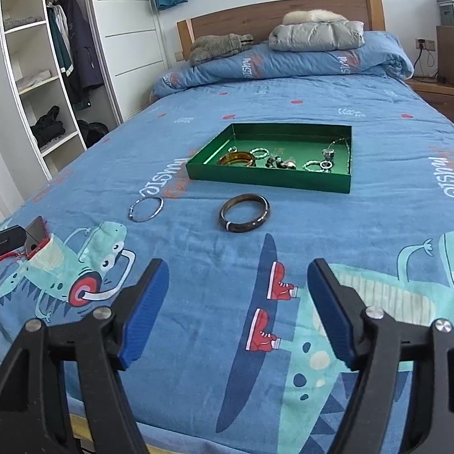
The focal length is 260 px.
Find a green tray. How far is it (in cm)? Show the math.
Location: (300, 143)
Endpoints: (202, 148), (350, 159)
Apparent span = sqrt((350 - 202)^2 + (159 - 148)^2) = 148 px
Actual span ≈ 30.8 cm
Distance = focal length * actual span / apparent span = 260 * 30.8 / 148 = 54.1 cm
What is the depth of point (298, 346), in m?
0.21
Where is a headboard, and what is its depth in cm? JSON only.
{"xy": [257, 19], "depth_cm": 155.1}
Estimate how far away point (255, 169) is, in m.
0.42
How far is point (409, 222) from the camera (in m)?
0.30
